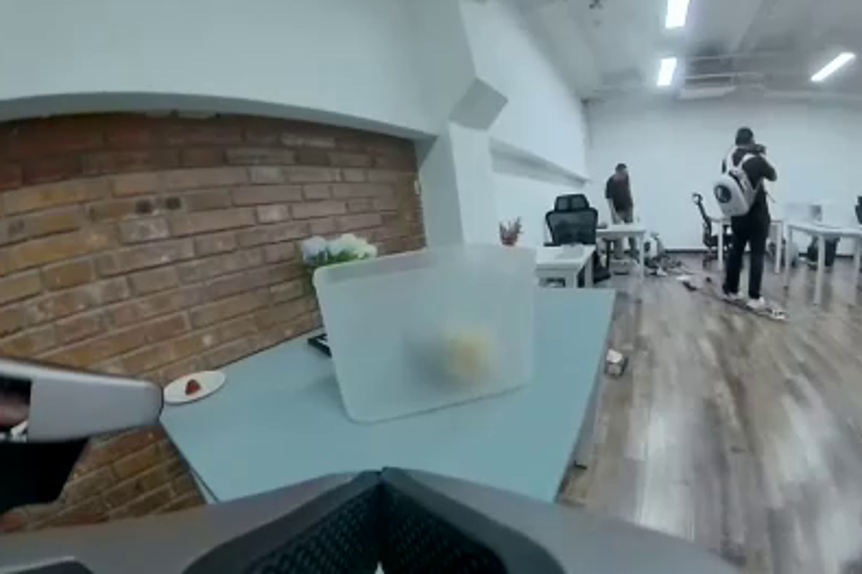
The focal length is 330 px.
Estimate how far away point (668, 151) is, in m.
3.695
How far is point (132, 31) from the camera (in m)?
0.464
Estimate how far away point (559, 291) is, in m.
1.059
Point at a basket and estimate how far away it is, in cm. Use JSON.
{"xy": [428, 328], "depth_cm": 47.2}
